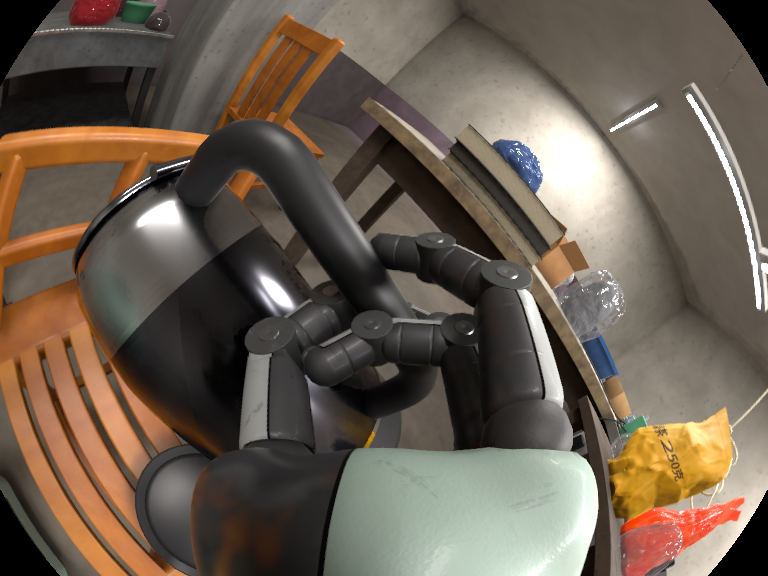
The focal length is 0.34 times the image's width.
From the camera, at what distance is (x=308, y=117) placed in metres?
2.621

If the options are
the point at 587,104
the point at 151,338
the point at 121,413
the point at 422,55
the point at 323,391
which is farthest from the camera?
the point at 422,55

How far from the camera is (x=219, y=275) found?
9.8cm

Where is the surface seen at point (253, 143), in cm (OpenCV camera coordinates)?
(-4.6, -5.1, 7.4)

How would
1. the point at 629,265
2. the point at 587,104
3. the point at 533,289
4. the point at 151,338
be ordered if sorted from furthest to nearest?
the point at 629,265, the point at 587,104, the point at 533,289, the point at 151,338

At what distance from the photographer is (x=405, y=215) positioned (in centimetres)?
258.7

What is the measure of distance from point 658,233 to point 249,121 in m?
4.491

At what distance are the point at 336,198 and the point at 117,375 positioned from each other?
0.344m

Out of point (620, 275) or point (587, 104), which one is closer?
point (587, 104)

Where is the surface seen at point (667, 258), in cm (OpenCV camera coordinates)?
(412.7, -42.9, 216.0)

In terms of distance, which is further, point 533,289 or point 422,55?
point 422,55

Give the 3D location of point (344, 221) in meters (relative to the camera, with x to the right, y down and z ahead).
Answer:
(-0.014, -0.024, 0.092)

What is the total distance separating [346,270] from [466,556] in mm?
91

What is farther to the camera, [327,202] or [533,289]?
[533,289]

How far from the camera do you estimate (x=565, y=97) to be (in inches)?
86.13

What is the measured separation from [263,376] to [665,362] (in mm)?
4445

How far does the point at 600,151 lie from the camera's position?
225.0cm

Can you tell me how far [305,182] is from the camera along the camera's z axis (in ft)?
0.271

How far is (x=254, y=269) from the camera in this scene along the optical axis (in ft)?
0.374

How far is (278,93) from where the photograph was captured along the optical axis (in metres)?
0.695

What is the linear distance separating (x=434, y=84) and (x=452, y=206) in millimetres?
3544

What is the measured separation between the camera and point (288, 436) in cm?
5.9

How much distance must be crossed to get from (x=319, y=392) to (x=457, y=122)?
148.49 inches
